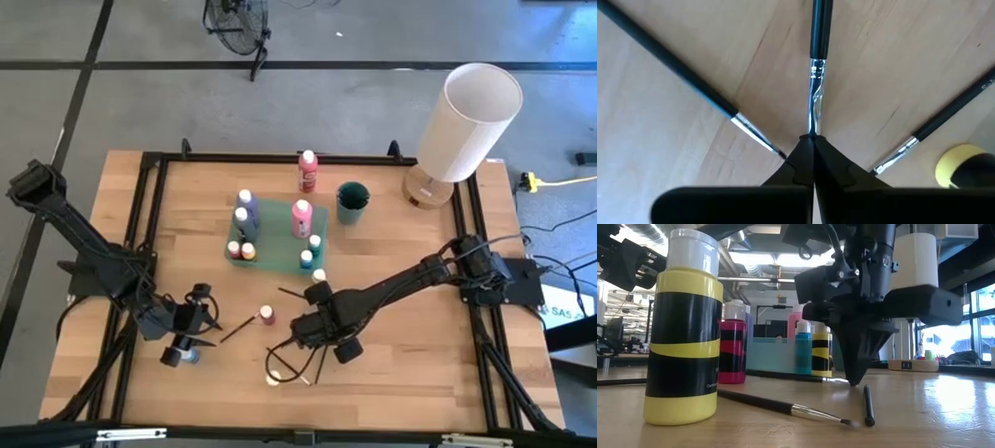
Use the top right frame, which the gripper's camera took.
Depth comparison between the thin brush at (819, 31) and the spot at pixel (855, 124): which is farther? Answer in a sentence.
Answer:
The spot at pixel (855, 124) is the farther one.
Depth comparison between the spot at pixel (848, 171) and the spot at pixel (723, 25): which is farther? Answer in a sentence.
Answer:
The spot at pixel (723, 25) is the farther one.
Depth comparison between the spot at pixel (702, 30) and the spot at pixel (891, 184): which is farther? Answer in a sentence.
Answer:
The spot at pixel (891, 184) is the farther one.
